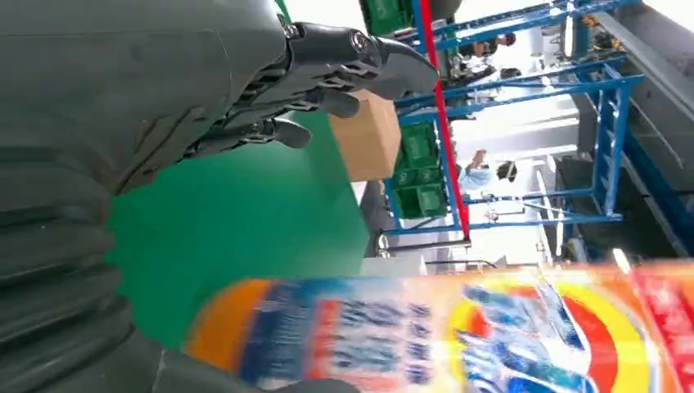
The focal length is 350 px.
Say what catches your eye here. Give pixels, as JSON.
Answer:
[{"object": "blurred bottle label", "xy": [458, 335]}]

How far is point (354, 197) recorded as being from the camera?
2.633 feet
